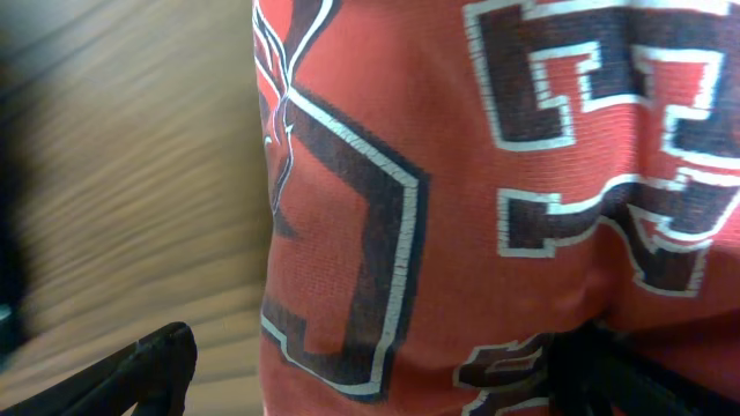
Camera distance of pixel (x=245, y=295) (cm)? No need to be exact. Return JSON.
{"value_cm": 14}
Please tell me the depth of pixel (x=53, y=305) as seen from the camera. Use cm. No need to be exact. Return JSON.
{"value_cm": 18}
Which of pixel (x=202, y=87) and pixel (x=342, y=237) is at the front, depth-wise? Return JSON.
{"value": "pixel (x=342, y=237)"}
